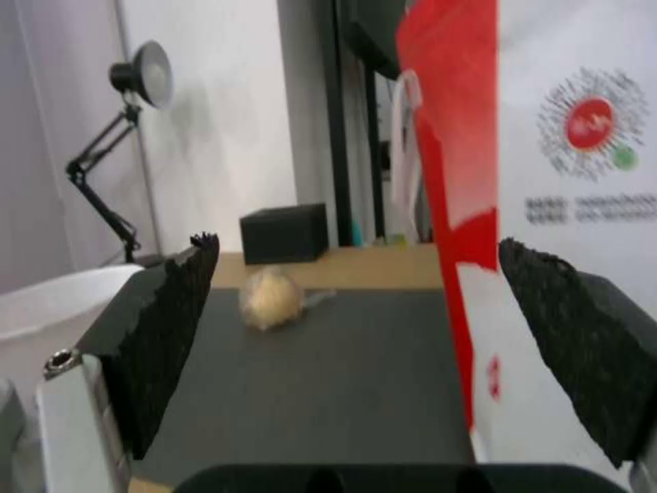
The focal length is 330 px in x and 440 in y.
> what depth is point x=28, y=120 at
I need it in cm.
Looks like 112.1 cm.
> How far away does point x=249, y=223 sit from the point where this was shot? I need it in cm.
I'd estimate 84.4 cm.
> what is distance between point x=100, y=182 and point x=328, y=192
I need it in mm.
Around 766 mm, point to point.
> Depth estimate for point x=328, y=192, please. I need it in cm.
108.9 cm or so.
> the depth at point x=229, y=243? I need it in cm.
The camera is 103.4 cm from point x=229, y=243.
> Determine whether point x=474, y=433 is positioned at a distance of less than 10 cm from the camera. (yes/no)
No
